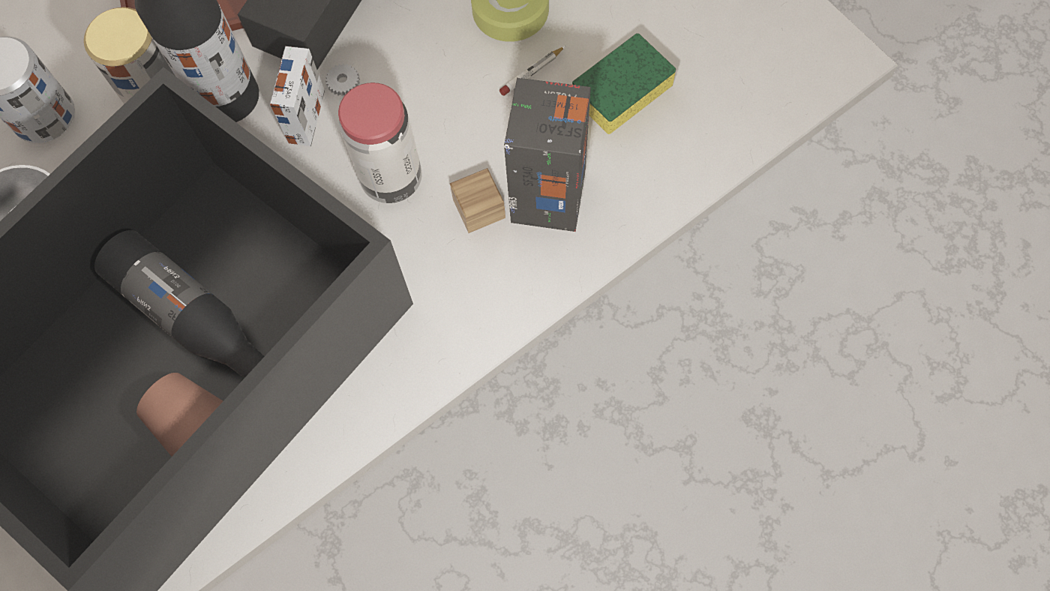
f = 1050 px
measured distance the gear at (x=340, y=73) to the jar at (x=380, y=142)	8.6 inches.
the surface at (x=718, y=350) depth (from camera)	71.3 inches.
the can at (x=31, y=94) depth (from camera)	44.5 inches.
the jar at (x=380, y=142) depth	41.1 inches.
